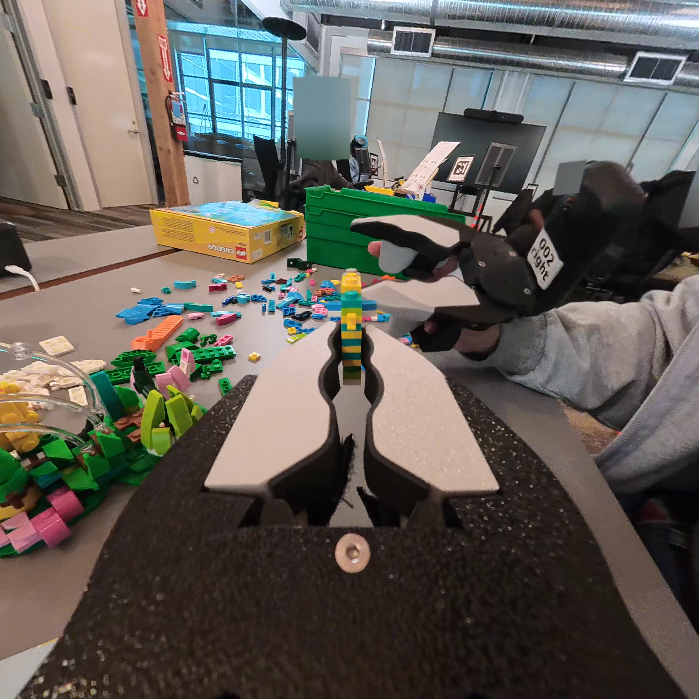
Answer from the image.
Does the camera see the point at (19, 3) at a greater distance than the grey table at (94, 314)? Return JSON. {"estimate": true}
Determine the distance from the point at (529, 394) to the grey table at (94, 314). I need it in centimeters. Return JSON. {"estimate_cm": 46.5}
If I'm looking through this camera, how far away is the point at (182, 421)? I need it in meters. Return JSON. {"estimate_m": 0.157}
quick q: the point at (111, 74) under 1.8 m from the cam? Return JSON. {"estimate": false}
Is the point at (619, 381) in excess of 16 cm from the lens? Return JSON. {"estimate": true}
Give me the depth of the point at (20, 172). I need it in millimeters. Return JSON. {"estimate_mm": 3324}
